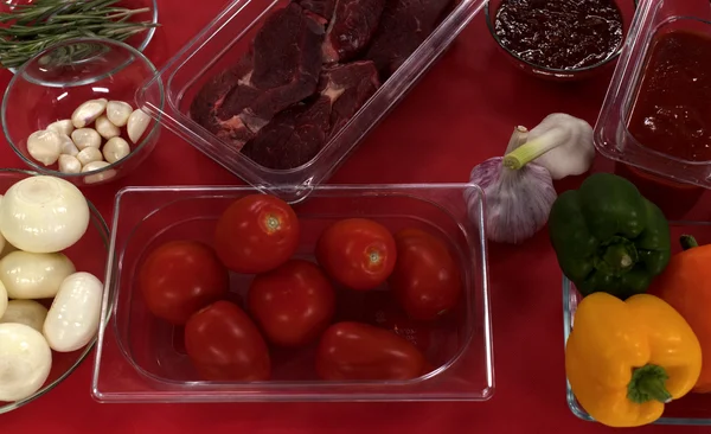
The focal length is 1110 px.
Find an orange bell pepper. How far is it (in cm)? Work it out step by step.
Pixel: (629, 358)
Endpoints: (565, 349), (700, 368)
Apparent size = √((700 − 565)² + (368 − 349)²) = 136 px
True size ≈ 8.7 cm
Depth = focal length × true size ÷ apparent size = 1110 × 8.7 ÷ 136 = 71.0 cm
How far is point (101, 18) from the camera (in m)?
0.93
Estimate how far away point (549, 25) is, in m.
0.88
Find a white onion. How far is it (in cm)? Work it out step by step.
Pixel: (74, 313)
Endpoints: (59, 351), (90, 274)
Apparent size = √((90 − 59)² + (351 − 274)²) = 83 px
True size ≈ 5.8 cm
Depth = focal length × true size ÷ apparent size = 1110 × 5.8 ÷ 83 = 77.6 cm
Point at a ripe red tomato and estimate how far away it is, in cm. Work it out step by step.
Pixel: (366, 353)
Endpoints: (318, 349), (424, 361)
Apparent size = √((424 − 318)² + (361 − 349)²) = 107 px
True size ≈ 7.3 cm
Depth = focal length × true size ÷ apparent size = 1110 × 7.3 ÷ 107 = 75.7 cm
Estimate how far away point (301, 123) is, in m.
0.85
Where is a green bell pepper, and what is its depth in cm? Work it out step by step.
Pixel: (609, 236)
Endpoints: (565, 192), (651, 281)
Apparent size = √((651 − 565)² + (281 − 192)²) = 124 px
True size ≈ 8.4 cm
Depth = focal length × true size ÷ apparent size = 1110 × 8.4 ÷ 124 = 75.2 cm
